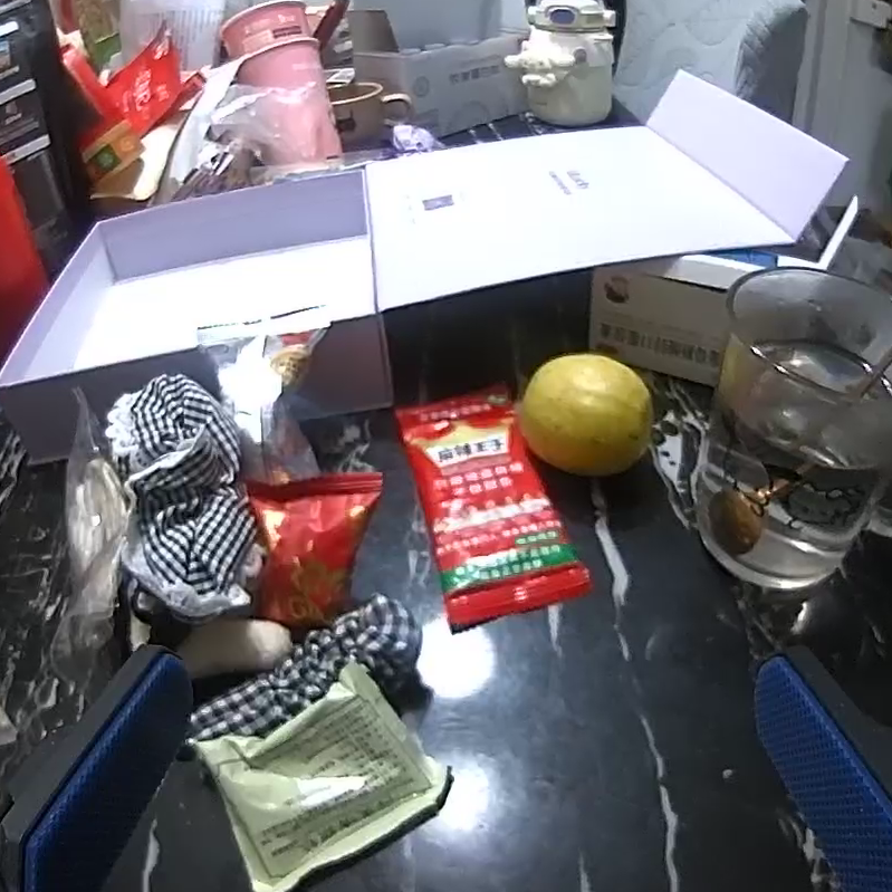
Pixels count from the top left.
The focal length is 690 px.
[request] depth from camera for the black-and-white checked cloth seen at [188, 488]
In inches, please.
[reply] Approx. 9.5 in
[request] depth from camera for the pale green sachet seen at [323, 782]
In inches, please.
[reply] Approx. 7.9 in
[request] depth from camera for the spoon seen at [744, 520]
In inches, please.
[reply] Approx. 9.8 in
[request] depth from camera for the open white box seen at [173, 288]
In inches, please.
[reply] Approx. 18.8 in
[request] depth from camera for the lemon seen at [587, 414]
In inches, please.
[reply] Approx. 11.3 in
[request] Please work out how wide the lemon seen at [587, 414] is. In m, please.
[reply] Approx. 0.060 m
